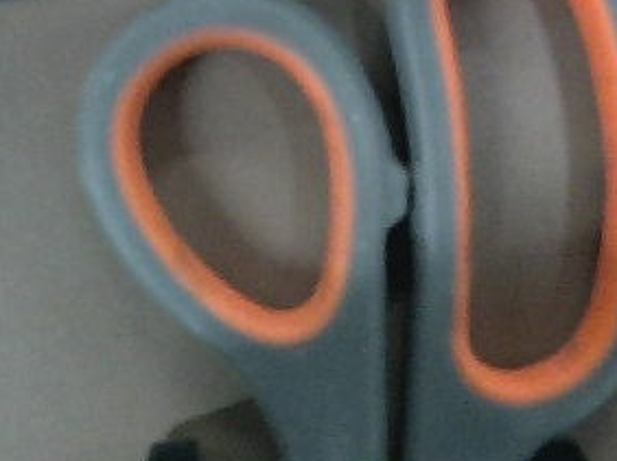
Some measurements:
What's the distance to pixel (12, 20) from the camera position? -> 14 cm or so.
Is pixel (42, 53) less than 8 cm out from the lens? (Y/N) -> N
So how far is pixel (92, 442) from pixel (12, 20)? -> 6 cm
